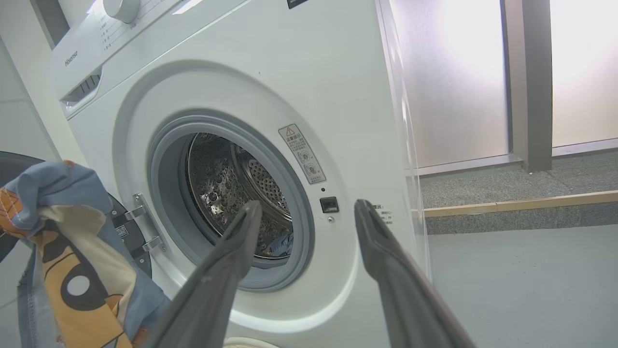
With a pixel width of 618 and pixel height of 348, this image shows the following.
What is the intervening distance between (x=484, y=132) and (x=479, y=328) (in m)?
0.755

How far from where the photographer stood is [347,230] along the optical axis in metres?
0.307

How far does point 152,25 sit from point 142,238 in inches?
14.88

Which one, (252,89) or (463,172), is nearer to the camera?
(252,89)

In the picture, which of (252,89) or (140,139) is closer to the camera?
(252,89)

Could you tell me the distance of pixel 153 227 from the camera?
1.571 feet

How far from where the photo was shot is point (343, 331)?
35.8 centimetres

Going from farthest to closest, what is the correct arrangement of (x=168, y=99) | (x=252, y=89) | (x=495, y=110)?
1. (x=495, y=110)
2. (x=168, y=99)
3. (x=252, y=89)

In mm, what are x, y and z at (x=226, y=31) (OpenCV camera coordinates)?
(-89, -158, 263)

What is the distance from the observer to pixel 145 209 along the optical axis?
18.39 inches

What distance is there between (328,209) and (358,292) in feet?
0.397

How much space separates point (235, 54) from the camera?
26.4 centimetres

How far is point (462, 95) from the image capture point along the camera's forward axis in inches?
36.90

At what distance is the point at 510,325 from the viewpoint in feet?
1.706

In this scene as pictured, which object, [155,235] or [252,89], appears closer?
[252,89]

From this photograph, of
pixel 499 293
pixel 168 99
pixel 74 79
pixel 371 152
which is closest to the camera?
pixel 371 152

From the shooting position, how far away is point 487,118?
938 mm

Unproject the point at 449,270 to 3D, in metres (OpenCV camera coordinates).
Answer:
(0.429, 0.292, 0.698)

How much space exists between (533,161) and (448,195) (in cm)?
34.6

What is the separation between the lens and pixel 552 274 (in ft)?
1.945

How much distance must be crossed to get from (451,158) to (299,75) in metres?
1.012

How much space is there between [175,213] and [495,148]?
3.840ft

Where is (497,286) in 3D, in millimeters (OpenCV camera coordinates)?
(509, 302, 610)
